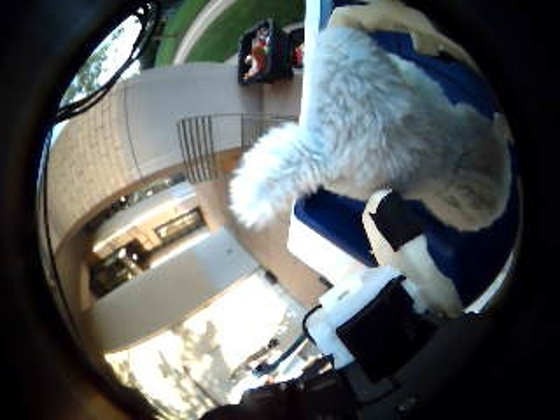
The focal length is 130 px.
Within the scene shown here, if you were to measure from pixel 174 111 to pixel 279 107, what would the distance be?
33.81 inches

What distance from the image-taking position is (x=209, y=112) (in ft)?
2.709

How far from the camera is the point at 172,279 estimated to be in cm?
264.0

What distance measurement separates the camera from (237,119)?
3.343 ft

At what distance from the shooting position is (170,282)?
8.388ft

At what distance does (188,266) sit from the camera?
300.4 centimetres

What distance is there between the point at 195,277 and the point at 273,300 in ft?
6.830

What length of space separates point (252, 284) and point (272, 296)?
55.4 cm

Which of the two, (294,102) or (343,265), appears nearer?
(343,265)

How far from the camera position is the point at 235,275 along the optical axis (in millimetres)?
3015

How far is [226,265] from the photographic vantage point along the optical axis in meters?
3.201

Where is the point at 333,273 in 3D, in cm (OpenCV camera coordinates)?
(13.4, 16.3, 28.4)

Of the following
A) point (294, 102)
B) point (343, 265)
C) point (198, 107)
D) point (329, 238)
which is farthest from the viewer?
point (294, 102)

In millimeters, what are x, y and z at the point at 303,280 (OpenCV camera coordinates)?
(436, 1263, 2044)

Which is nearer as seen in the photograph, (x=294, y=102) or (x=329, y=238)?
(x=329, y=238)

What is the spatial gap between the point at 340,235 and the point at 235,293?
348.1 cm

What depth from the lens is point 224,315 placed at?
2301mm

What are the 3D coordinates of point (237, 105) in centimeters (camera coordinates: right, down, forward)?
(-35.4, -87.6, 94.7)

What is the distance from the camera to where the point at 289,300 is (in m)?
2.693

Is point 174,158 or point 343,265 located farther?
point 174,158

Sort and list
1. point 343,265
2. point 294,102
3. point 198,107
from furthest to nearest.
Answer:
point 294,102, point 198,107, point 343,265

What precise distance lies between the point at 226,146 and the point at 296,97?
72.8cm

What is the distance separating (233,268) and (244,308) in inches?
41.34
